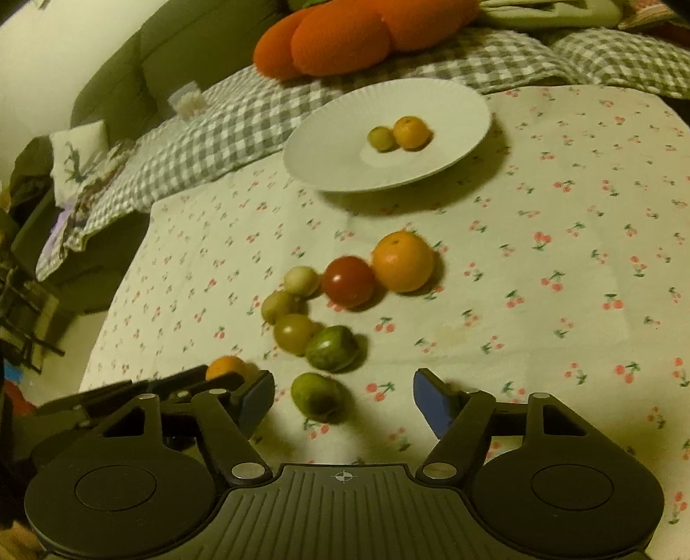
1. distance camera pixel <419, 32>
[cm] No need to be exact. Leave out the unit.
30
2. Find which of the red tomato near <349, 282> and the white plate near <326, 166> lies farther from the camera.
white plate
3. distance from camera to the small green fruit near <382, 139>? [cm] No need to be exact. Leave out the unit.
30
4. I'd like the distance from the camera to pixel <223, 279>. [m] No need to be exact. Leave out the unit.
0.31
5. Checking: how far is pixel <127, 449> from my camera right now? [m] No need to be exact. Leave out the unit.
0.05
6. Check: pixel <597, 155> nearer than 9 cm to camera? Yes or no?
No
